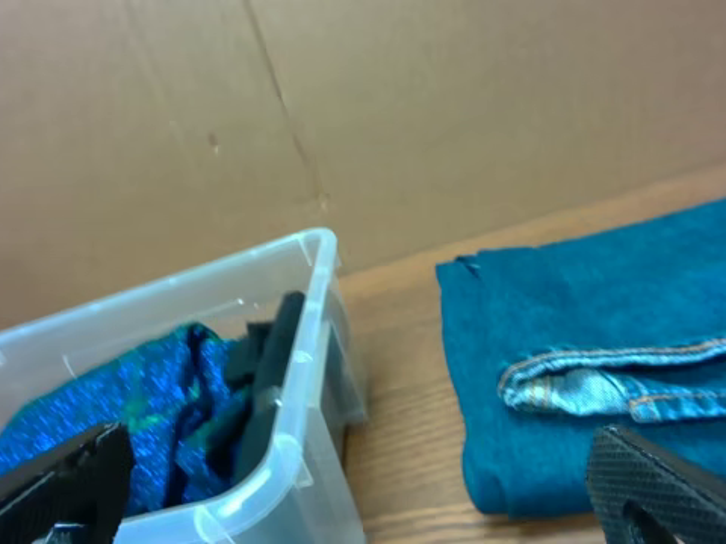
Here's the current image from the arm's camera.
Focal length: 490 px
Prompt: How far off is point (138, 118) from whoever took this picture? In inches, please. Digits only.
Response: 23.0

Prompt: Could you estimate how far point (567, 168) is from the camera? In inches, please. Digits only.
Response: 23.1

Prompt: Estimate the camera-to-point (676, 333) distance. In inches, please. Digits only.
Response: 11.3

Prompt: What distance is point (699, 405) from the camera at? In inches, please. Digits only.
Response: 9.4

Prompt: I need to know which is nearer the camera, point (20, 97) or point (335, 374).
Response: point (335, 374)

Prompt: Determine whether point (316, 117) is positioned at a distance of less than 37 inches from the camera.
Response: yes

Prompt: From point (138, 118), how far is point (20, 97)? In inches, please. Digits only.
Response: 5.6

